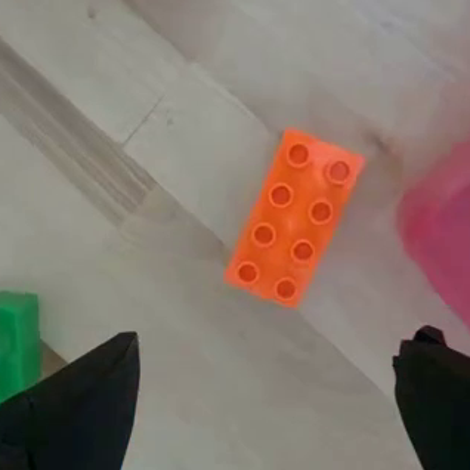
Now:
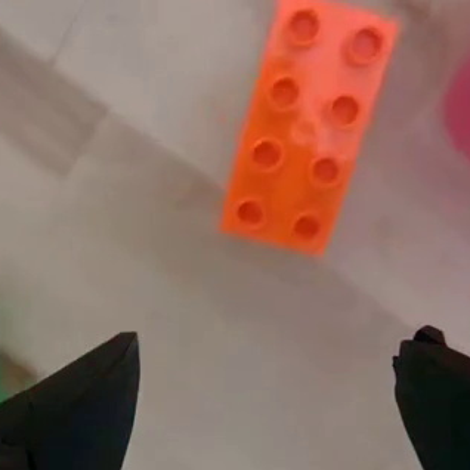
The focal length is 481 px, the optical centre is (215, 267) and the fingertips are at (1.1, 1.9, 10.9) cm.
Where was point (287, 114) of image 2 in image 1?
[280, 209]
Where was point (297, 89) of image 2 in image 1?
[289, 194]
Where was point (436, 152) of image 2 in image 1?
[388, 245]
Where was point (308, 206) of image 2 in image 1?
[288, 273]
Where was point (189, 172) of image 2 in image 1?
[209, 236]
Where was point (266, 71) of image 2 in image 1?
[270, 179]
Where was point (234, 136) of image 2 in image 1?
[242, 217]
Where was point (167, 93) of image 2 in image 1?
[200, 179]
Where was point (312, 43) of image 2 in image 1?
[302, 166]
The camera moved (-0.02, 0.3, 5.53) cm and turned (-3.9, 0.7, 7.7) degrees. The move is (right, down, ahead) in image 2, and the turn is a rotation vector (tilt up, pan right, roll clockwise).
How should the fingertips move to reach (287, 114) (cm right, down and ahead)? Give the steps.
In image 1: (280, 209)
Lens distortion: small
Corrected for the turn = (280, 209) rotated by (3.9, -0.7, -7.7) degrees = (264, 168)
Disparity in y = 168 - 114 = 54 px
Pixels from centre = 168 - 267 = -99 px
Depth = (focal length · move down - pixels from centre · move ahead) / disparity = (481 · 0.3 - (-99) · 5.53) / 54 = (144.3 - (-547.47)) / 54 = 691.77 / 54 = 12.8 cm
Right of the camera = (x - centre x) · depth / focal length = (287 - 215) · 12.8 / 481 = 1.9 cm
Down from the camera = (y - centre y) · depth / focal length = (114 - 267) · 12.8 / 481 = -4.1 cm
Offset = (right, down, depth) - fingertips = (1.9, -4.1, 12.8) - (1.1, 1.9, 10.9) = (0.8, -6.0, 1.9) cm
Between the fingers? no
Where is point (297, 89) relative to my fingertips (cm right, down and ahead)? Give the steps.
In image 1: (289, 194)
Lens distortion: small
Corrected for the turn = (289, 194) rotated by (3.9, -0.7, -7.7) degrees = (271, 151)
Disparity in y = 151 - 89 = 62 px
Pixels from centre = 151 - 267 = -116 px
Depth = (focal length · move down - pixels from centre · move ahead) / disparity = (481 · 0.3 - (-116) · 5.53) / 62 = (144.3 - (-641.48)) / 62 = 785.78 / 62 = 12.7 cm
Right of the camera = (x - centre x) · depth / focal length = (297 - 215) · 12.7 / 481 = 2.2 cm
Down from the camera = (y - centre y) · depth / focal length = (89 - 267) · 12.7 / 481 = -4.7 cm
Offset = (right, down, depth) - fingertips = (2.2, -4.7, 12.7) - (1.1, 1.9, 10.9) = (1.1, -6.6, 1.8) cm
Between the fingers? no
